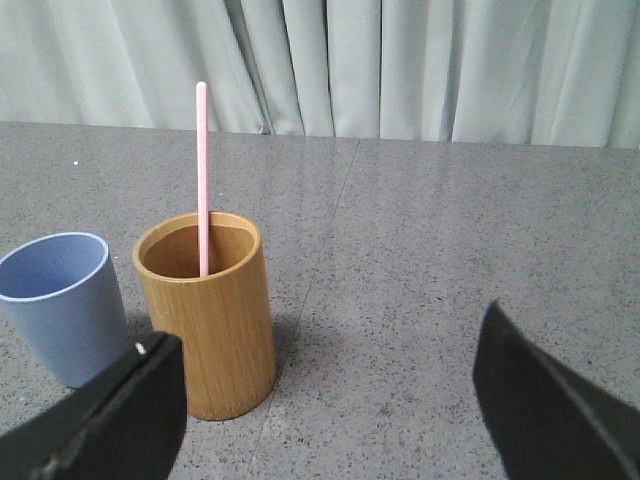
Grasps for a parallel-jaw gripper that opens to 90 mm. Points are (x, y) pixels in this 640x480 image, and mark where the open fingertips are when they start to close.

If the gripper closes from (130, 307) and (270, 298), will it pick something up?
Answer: Yes

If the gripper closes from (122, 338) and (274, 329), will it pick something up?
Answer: No

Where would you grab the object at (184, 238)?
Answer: [[132, 277], [268, 248]]

